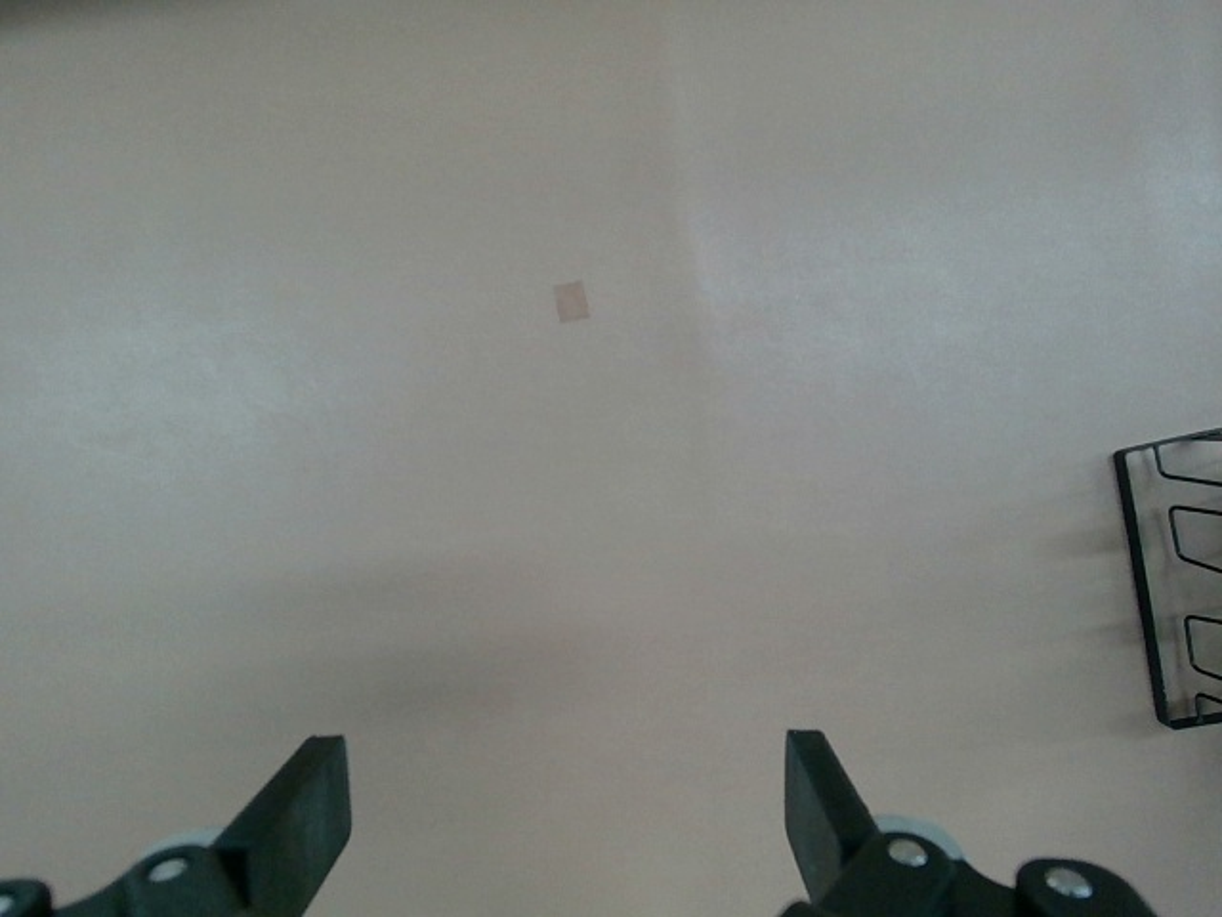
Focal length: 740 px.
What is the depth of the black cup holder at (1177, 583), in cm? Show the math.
Real size: about 22.8 cm
Edge pixels: (1167, 440), (1167, 726)
Size in the image = 726 - 440 = 286 px
Distance from the camera = focal length * real size / size in the image = 740 * 22.8 / 286 = 59.0 cm
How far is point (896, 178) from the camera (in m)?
0.568
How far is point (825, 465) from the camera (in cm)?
58.2
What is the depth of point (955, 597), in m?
0.585
